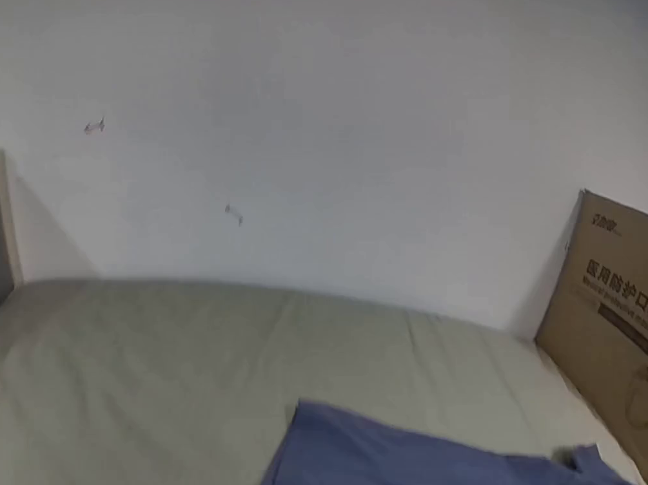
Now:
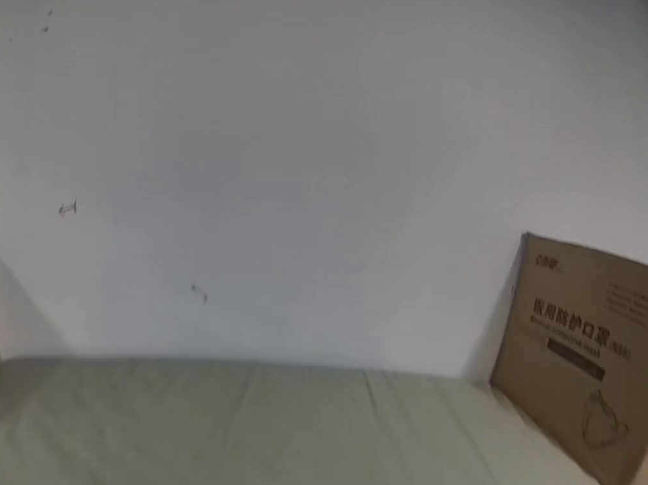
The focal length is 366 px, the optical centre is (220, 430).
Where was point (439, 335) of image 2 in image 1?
[486, 283]
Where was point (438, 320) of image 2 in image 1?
[487, 267]
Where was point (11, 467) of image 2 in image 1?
[24, 387]
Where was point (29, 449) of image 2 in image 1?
[43, 370]
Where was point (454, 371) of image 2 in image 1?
[499, 323]
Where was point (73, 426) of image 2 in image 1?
[92, 347]
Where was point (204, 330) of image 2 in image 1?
[237, 255]
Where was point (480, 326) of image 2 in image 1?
[529, 280]
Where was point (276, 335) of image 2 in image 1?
[314, 265]
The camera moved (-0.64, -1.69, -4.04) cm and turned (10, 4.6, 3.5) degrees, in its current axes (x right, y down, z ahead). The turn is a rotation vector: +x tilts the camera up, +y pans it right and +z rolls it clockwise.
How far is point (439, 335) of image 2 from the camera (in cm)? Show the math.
Match in image 1: (486, 283)
Lens distortion: too large to triangulate
Estimated depth ≈ 91.6 cm
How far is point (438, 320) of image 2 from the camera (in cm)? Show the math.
Match in image 1: (487, 267)
Lens distortion: too large to triangulate
Estimated depth ≈ 89.3 cm
